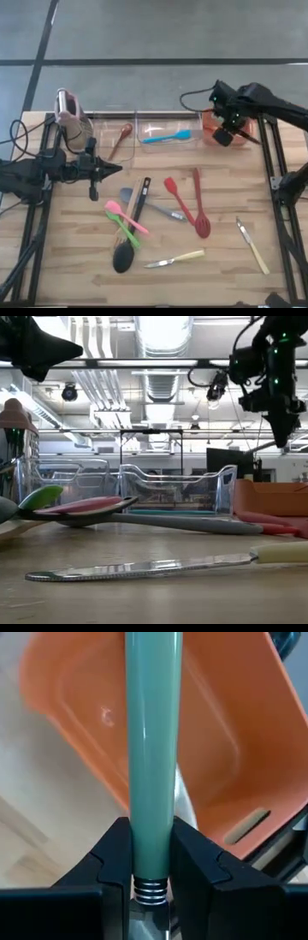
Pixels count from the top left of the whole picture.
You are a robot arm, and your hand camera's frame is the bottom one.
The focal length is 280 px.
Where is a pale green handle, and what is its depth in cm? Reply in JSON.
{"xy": [153, 743], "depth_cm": 8.1}
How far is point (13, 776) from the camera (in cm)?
23.7
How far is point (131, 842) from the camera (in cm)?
8.4
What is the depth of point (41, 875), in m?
0.263
